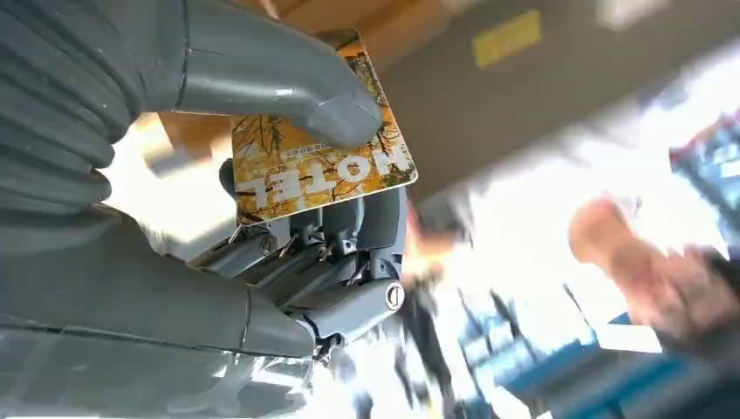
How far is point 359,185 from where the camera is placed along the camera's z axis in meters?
0.123

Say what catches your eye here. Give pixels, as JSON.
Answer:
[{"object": "yellow-orange card", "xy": [318, 167]}]
